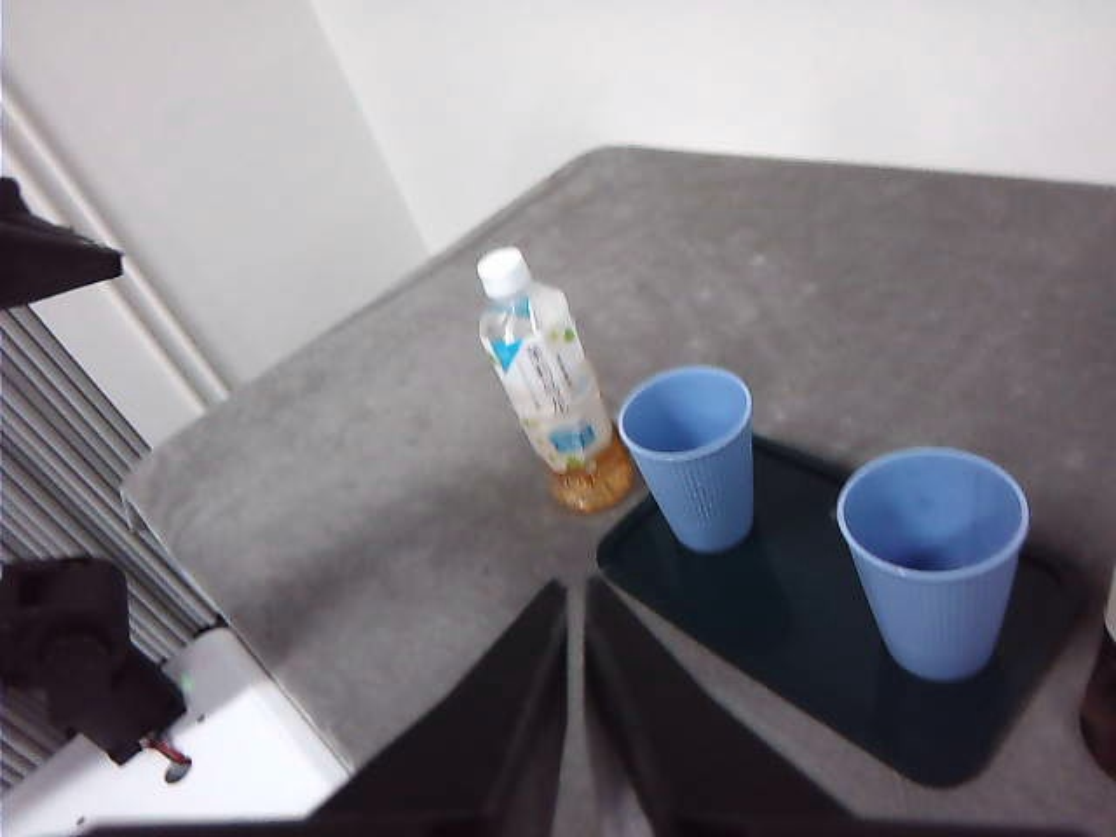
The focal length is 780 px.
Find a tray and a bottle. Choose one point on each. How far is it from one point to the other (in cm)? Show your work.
Tray: at (776, 605), depth ≈ 48.3 cm
Bottle: at (529, 332), depth ≈ 49.6 cm
Gap in the image plane ≈ 22.8 cm
Depth gap = 49.6 − 48.3 = 1.3 cm
Distance = √(gap in the image plane² + depth gap²) = √(22.8² + 1.3²) = 22.8 cm
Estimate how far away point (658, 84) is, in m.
0.964
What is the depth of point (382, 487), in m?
0.687
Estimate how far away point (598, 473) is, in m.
0.575
